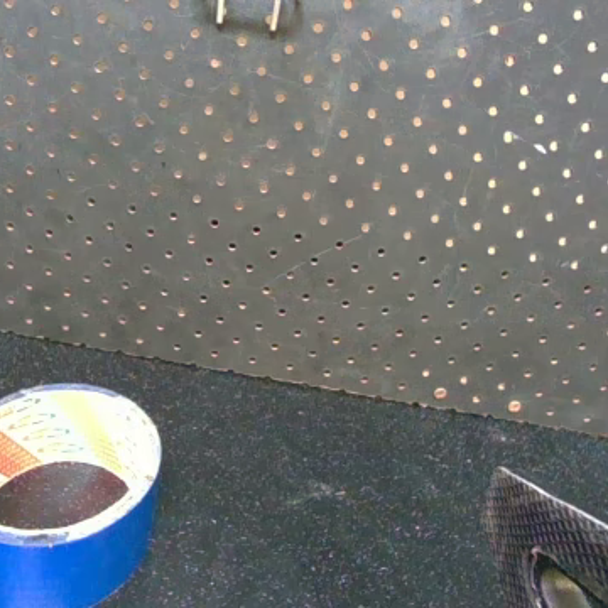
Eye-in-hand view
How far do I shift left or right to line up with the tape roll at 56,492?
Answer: Left: 9.0 centimetres.
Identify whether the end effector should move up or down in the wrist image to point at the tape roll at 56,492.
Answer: Down.
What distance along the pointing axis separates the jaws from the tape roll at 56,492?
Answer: 12.6 centimetres.
